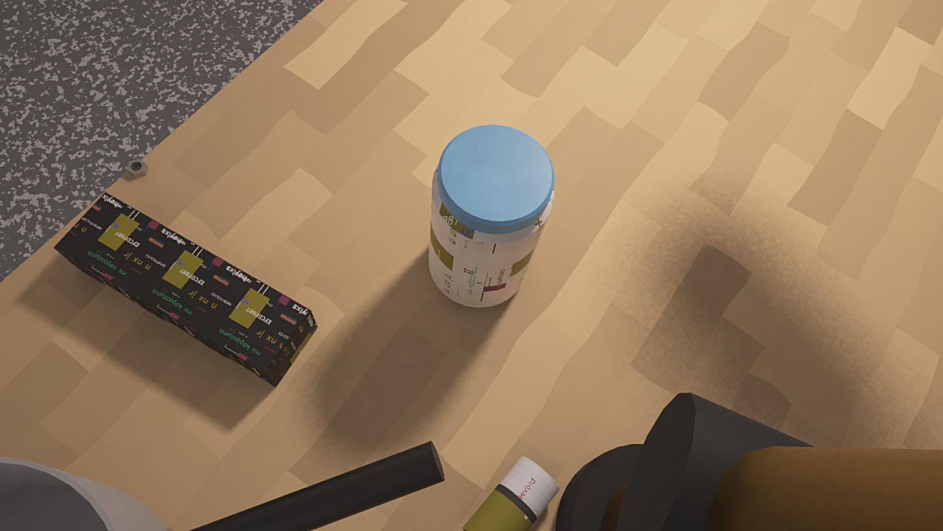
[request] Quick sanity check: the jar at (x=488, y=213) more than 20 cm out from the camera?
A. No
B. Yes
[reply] B.
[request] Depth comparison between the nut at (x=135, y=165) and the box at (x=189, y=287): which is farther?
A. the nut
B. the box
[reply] A.
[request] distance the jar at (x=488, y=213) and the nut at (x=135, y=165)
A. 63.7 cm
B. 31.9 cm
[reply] B.
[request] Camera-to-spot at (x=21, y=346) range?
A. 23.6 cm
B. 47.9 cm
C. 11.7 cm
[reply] B.
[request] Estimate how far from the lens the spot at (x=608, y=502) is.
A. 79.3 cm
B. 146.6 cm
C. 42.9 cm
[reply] C.
